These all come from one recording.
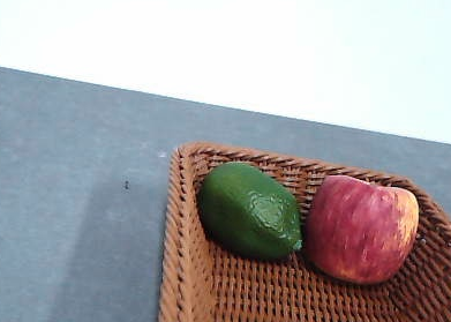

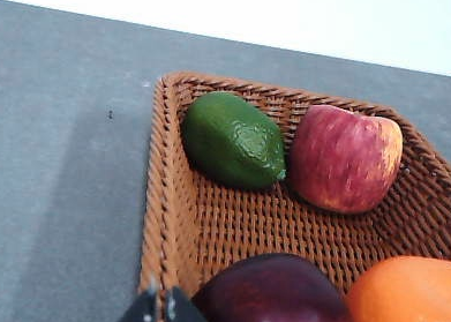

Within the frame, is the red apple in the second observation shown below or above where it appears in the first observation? Above.
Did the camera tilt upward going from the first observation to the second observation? No.
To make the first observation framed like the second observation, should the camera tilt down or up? Down.
